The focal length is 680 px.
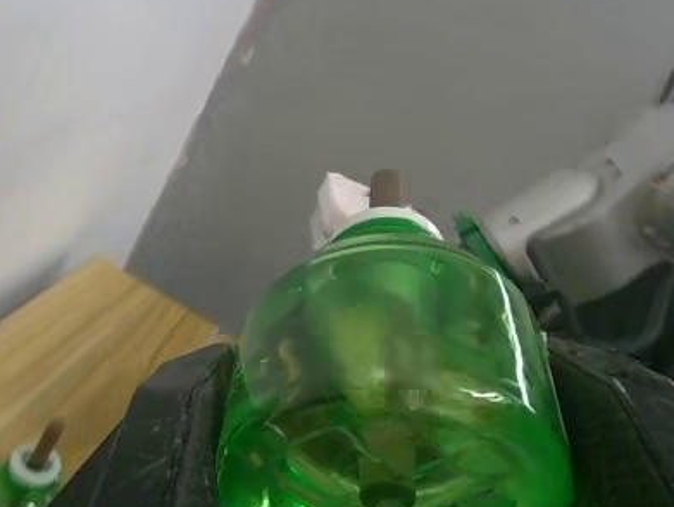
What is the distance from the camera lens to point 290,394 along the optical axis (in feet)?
0.247

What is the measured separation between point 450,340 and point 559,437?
1.7 cm

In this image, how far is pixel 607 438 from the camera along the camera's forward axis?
0.074m

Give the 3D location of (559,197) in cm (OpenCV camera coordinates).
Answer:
(9.4, -2.4, 29.2)

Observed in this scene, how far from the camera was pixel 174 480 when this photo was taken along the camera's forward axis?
2.56 inches

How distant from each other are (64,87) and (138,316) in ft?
0.582

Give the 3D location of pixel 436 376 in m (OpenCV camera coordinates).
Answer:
(0.011, 0.014, 0.074)

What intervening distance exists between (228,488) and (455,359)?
0.032 m

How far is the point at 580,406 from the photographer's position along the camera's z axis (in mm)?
82

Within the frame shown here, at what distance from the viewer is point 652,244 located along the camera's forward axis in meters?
0.284

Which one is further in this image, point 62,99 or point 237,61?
point 237,61

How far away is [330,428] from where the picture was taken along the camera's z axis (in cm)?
7.5

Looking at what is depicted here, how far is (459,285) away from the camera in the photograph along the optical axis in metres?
0.088

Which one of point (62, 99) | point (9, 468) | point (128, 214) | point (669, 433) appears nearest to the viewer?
point (669, 433)

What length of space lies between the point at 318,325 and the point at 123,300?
0.479 m

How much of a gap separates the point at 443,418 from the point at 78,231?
1.812 ft

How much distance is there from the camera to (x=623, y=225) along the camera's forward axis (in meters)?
0.279

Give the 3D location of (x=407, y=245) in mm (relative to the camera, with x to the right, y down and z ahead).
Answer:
(9, -1, 92)

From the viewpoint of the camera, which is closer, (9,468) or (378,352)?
(378,352)

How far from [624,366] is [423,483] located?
2.8 cm

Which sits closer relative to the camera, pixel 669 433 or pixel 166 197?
pixel 669 433

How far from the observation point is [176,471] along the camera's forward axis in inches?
2.61

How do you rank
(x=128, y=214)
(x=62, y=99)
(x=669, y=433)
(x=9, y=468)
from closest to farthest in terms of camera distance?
(x=669, y=433), (x=9, y=468), (x=62, y=99), (x=128, y=214)
